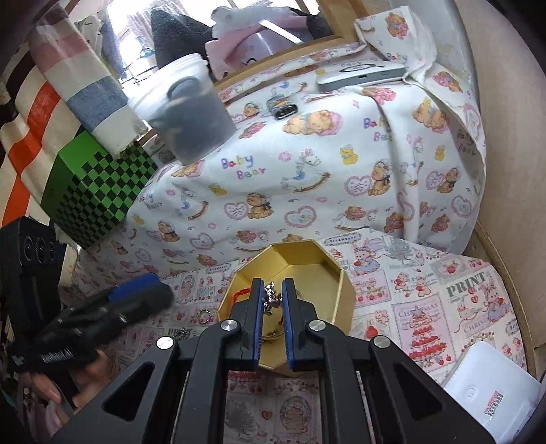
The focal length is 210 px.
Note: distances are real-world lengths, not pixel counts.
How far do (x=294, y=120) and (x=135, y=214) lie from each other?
224 millimetres

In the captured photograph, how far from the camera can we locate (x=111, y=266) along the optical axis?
0.336 metres

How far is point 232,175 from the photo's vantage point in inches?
7.42

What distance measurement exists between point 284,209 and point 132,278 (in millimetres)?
360

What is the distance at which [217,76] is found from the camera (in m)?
0.268

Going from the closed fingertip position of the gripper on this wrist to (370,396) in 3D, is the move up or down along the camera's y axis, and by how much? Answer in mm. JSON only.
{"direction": "down", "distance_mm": 23}

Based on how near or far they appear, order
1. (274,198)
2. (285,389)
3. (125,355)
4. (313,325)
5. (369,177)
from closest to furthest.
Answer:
(313,325)
(285,389)
(369,177)
(274,198)
(125,355)

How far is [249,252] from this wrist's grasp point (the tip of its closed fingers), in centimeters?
15.3

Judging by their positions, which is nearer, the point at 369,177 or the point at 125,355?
the point at 369,177

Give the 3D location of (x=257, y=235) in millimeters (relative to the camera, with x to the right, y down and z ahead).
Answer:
(-20, 7, 255)

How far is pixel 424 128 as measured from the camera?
0.134 m

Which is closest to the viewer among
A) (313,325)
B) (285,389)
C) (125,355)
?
(313,325)

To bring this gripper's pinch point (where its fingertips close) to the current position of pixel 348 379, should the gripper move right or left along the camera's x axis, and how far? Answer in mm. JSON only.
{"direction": "right", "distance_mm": 22}

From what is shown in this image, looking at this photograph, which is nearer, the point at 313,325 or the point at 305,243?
the point at 313,325

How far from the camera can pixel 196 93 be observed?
0.523 ft

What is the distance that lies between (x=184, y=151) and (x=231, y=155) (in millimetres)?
62

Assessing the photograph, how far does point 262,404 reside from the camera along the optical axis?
139 millimetres

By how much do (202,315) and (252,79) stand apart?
310 mm

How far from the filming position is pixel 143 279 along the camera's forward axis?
18.4cm

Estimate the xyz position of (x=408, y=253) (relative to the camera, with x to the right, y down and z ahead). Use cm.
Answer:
(14.9, 2.6, 19.4)

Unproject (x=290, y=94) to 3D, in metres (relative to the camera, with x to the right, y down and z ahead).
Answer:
(0.021, -0.161, 0.211)

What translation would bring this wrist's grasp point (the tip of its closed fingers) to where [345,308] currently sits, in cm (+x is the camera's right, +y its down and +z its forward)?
(5.4, 2.3, 1.5)

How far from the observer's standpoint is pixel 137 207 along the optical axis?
22.7 cm

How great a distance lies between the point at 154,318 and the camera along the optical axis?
27.7 cm

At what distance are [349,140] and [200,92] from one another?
0.481 ft

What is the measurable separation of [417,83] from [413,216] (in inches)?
5.24

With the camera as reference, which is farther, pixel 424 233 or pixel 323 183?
pixel 424 233
